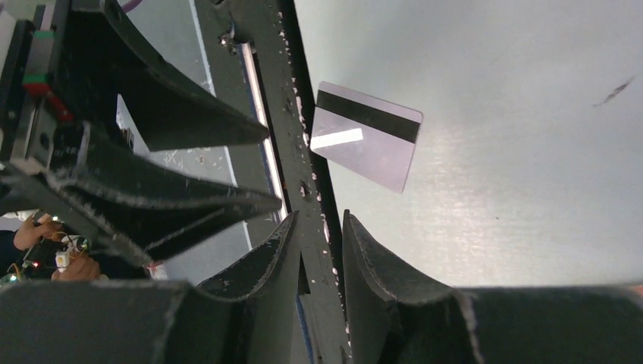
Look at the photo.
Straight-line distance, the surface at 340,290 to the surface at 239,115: 16.3 cm.
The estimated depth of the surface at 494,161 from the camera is 16.6 cm.
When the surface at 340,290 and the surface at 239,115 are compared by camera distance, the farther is the surface at 340,290.
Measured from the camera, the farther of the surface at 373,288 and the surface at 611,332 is the surface at 373,288.
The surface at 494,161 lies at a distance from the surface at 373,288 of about 12.9 cm.
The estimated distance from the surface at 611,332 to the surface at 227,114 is 19.9 cm.
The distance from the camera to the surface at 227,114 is 20.1 cm.
